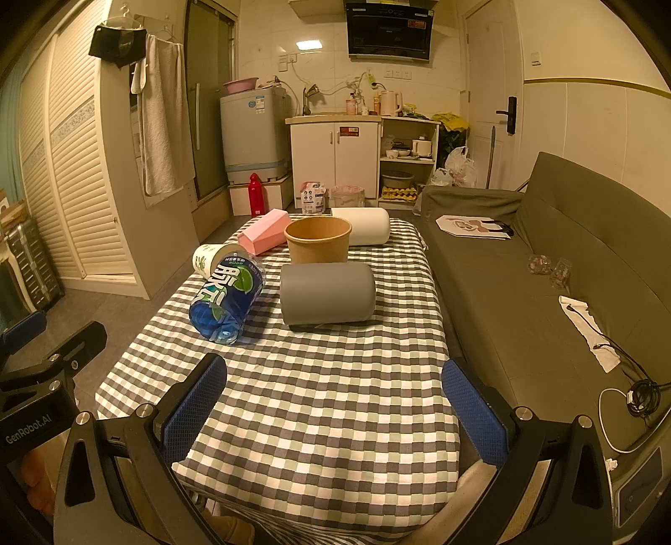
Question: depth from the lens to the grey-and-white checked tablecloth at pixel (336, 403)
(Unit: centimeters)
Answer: Somewhere near 21.6 centimeters.

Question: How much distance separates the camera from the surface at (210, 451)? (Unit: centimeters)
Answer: Somewhere near 16.6 centimeters.

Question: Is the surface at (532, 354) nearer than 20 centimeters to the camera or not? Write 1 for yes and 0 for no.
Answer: 0

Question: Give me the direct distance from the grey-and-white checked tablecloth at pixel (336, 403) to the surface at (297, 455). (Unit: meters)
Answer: Just about 0.061 meters.

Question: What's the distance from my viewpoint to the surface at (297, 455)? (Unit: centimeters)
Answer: About 17.2 centimeters.

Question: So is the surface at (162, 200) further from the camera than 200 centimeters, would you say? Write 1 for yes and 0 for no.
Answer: 0

